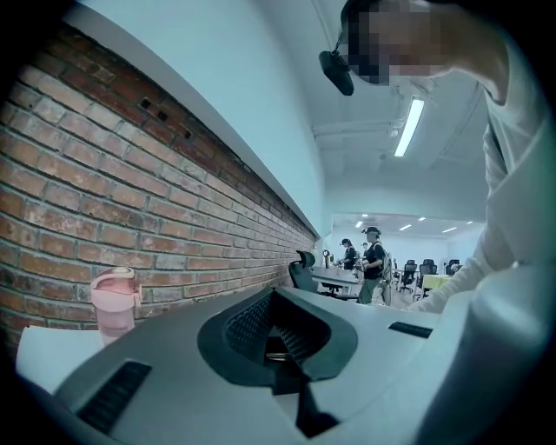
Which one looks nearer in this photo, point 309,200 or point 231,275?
point 231,275

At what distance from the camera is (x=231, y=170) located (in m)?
0.628

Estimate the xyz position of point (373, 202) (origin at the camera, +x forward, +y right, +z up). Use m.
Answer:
(2.734, 2.349, 0.485)

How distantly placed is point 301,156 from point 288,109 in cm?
46.1

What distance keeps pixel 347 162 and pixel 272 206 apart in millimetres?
2722

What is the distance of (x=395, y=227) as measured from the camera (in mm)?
3408

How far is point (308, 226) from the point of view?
6.606 ft

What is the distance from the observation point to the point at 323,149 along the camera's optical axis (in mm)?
2466

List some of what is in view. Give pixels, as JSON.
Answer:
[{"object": "pink lidded cup", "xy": [113, 301]}]

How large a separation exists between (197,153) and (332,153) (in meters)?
2.847

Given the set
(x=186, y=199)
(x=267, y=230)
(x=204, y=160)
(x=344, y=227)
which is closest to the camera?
(x=186, y=199)

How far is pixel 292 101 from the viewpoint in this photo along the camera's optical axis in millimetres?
981

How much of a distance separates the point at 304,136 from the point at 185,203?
1.489 meters

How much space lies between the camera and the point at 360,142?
2052mm

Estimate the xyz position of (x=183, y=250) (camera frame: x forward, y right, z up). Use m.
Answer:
(0.430, -0.352, -0.105)

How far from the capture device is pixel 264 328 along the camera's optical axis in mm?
86

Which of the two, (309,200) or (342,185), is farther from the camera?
(342,185)

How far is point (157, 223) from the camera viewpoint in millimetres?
341
